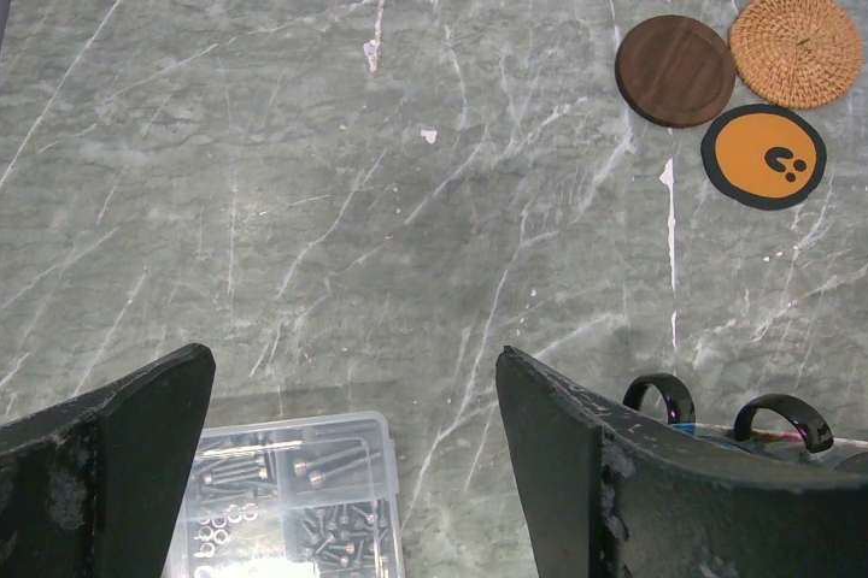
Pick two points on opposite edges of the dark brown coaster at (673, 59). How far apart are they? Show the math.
Actual size ≈ 9.0 cm
Edges: (621, 44), (729, 98)
Size in pixels = sqrt((729 - 621)^2 + (98 - 44)^2) = 121 px
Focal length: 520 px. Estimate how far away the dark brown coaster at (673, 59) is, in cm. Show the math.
Depth = focal length * actual size / size in pixels = 520 * 9.0 / 121 = 38.7 cm
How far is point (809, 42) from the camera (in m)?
0.39
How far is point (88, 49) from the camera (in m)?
0.39
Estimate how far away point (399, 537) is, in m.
0.31
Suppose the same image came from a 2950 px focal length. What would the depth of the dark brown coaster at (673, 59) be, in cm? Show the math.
Depth = focal length * actual size / size in pixels = 2950 * 9.0 / 121 = 219.4 cm
